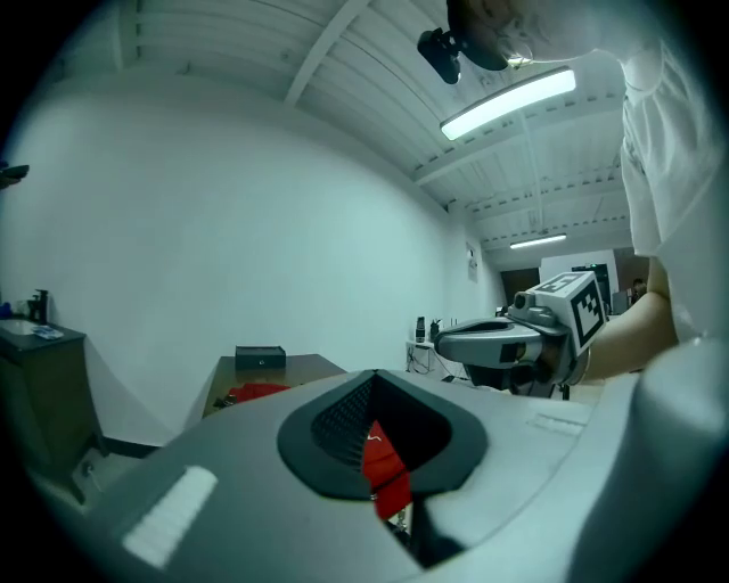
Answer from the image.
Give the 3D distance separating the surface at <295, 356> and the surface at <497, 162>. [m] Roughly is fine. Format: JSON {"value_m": 2.9}
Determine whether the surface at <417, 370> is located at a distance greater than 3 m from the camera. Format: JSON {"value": false}
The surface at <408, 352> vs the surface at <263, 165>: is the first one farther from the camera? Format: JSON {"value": true}
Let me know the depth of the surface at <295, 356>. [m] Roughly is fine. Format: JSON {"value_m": 1.0}
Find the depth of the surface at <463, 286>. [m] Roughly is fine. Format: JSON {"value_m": 2.3}
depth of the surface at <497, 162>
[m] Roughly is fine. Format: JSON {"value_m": 1.5}
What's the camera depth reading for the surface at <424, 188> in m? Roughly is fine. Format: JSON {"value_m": 2.1}
